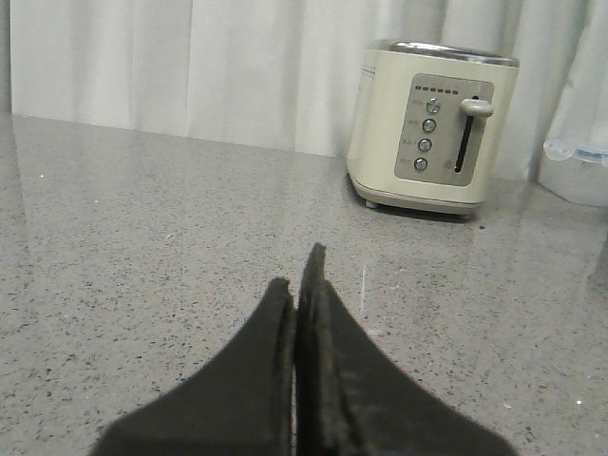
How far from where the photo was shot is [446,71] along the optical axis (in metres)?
0.464

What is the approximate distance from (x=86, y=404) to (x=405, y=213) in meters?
0.391

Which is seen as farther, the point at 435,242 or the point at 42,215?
the point at 435,242

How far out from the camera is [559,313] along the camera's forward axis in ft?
1.157

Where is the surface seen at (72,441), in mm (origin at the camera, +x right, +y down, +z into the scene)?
(-97, 97, 198)

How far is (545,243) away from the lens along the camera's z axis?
49.4 centimetres

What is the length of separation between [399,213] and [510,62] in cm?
19.0

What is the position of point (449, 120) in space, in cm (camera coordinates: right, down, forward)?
(14.8, -9.0, 47.9)

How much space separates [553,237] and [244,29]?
506 mm

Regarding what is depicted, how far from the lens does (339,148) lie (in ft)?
2.535

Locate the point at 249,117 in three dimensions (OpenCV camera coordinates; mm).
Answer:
(-88, -147, 752)

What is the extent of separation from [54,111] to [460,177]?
62.8cm

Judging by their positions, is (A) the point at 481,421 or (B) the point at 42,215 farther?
(B) the point at 42,215

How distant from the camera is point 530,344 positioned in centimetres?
30.9

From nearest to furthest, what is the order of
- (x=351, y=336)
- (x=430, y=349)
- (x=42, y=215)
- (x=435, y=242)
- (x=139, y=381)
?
(x=351, y=336)
(x=139, y=381)
(x=430, y=349)
(x=42, y=215)
(x=435, y=242)

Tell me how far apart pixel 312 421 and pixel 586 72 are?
2.562 ft

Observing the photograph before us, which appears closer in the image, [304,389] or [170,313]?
[304,389]

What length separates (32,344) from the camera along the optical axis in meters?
0.251

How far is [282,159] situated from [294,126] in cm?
7.4

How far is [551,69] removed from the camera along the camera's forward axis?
713 mm

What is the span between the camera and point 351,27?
0.705m

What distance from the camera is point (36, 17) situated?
2.302 ft

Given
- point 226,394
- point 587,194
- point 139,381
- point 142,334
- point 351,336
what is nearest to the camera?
point 226,394
